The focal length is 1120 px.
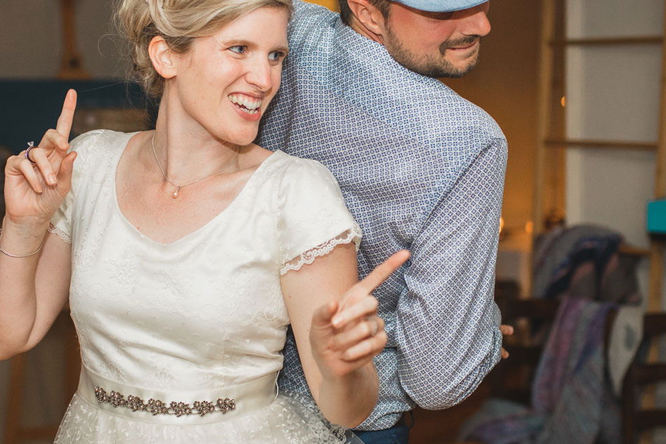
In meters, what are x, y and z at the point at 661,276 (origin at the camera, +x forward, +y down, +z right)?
(4.04, 0.20, 1.19)

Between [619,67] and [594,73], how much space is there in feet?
0.35

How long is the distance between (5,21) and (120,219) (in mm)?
3645

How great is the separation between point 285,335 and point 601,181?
288 centimetres

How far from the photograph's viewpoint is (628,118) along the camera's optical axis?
417 cm

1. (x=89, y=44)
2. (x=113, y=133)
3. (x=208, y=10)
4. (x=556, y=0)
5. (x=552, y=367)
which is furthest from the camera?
(x=556, y=0)

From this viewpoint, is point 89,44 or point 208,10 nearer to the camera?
point 208,10

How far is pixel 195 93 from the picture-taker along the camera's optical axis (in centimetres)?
153

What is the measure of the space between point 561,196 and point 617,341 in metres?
1.37

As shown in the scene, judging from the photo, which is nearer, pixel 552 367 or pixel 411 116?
pixel 411 116

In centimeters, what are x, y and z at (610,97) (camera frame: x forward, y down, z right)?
(422, -47, 105)

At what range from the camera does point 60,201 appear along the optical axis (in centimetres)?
157

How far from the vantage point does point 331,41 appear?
1.67 m

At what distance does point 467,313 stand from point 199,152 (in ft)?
1.44

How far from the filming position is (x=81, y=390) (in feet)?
5.50

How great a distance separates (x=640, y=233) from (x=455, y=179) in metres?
2.80

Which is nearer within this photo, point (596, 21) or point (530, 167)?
point (596, 21)

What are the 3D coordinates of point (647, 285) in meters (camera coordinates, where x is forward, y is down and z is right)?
(4.10, 0.23, 1.16)

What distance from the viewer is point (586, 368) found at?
383 cm

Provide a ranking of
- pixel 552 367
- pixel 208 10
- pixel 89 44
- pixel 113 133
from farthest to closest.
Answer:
pixel 89 44
pixel 552 367
pixel 113 133
pixel 208 10

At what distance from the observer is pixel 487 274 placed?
1.54 meters

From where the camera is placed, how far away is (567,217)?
14.2ft

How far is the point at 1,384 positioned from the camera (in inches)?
195
